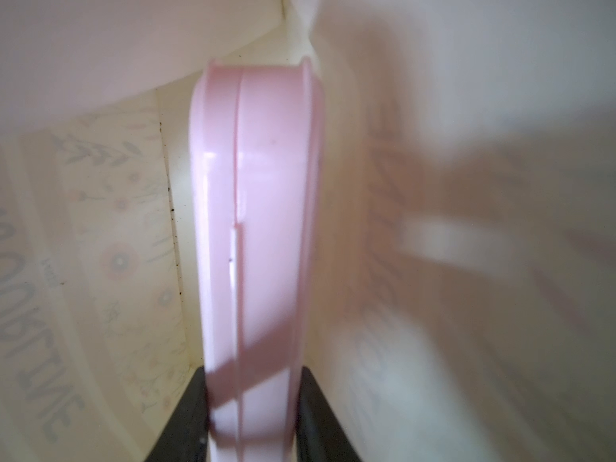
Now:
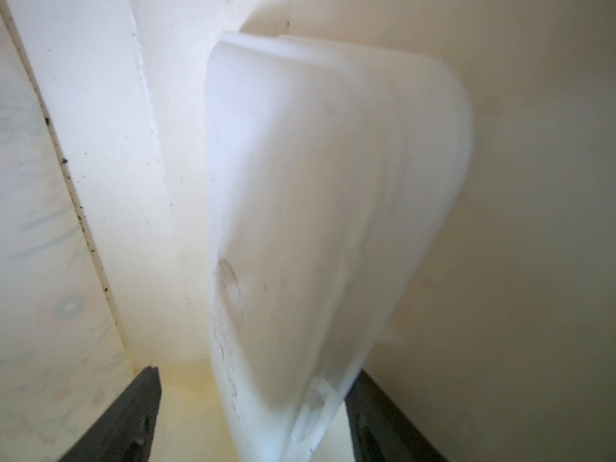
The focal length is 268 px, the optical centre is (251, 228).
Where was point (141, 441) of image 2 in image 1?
on the gripper
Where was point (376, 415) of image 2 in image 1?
on the gripper
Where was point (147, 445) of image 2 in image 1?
on the gripper
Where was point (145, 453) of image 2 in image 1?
on the gripper
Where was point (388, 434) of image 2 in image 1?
on the gripper
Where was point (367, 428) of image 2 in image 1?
on the gripper
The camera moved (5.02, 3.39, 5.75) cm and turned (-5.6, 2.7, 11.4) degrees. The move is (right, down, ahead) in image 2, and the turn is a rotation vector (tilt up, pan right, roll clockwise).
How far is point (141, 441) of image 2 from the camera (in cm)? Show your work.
Match in image 1: it moves with the camera, so can't triangulate
Estimated depth ≈ 8.2 cm
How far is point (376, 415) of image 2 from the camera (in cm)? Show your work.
Match in image 1: it moves with the camera, so can't triangulate
Estimated depth ≈ 7.3 cm
